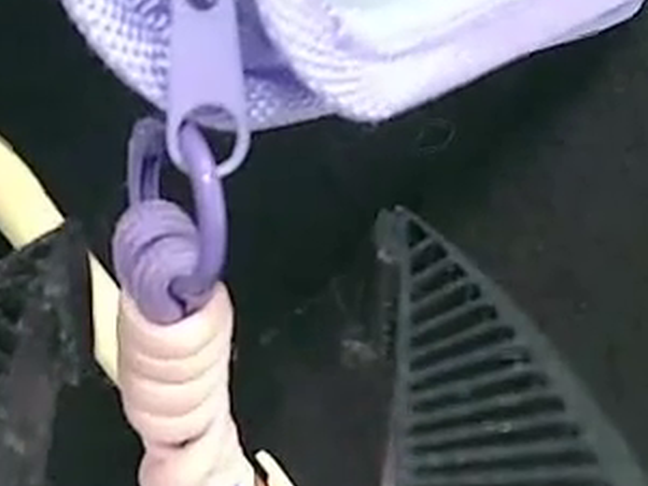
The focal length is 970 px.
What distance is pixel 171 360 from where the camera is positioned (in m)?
0.131

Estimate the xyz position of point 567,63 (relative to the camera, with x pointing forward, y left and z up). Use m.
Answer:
(0.251, -0.061, 0.046)

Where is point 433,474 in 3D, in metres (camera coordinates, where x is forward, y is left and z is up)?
(0.092, -0.010, -0.020)

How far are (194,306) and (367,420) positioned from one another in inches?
3.48

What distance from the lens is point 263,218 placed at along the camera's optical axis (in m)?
0.203

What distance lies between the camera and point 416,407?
100 mm

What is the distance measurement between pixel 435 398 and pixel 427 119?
135 mm

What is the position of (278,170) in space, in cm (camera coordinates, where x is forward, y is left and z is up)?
(20.6, 0.9, 1.5)

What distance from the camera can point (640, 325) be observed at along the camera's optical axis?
25.0 cm

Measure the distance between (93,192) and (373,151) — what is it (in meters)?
0.066

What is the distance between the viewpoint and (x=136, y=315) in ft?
0.423

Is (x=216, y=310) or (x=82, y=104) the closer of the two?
(x=216, y=310)

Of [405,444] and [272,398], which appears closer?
[405,444]

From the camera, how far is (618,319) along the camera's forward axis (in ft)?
0.810

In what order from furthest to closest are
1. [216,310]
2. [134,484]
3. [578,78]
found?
[578,78] → [134,484] → [216,310]

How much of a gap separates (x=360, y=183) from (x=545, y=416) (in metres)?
0.121

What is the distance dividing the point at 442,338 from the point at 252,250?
9.5cm

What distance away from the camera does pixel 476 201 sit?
231mm

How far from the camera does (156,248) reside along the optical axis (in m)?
0.125

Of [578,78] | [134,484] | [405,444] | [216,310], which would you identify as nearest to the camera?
[405,444]

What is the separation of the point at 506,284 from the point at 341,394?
51 millimetres

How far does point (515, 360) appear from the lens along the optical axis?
0.350ft
